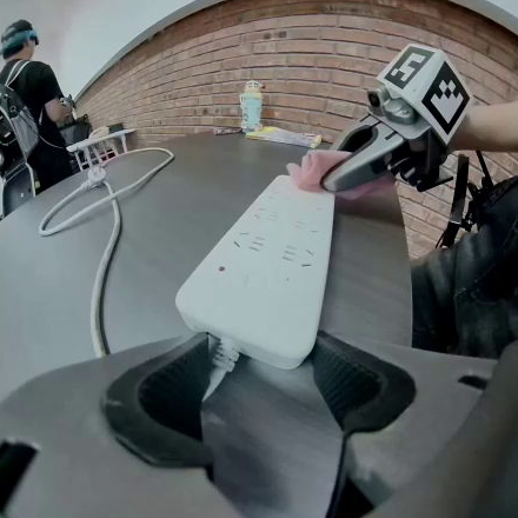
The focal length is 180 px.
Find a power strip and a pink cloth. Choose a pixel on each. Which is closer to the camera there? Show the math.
Power strip: at (256, 292), depth ≈ 9.9 cm
Pink cloth: at (309, 174), depth ≈ 19.4 cm
Comparison: 9.9 < 19.4
Closer: power strip
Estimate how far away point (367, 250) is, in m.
0.18
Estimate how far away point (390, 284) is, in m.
0.15
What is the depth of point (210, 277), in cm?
10.3
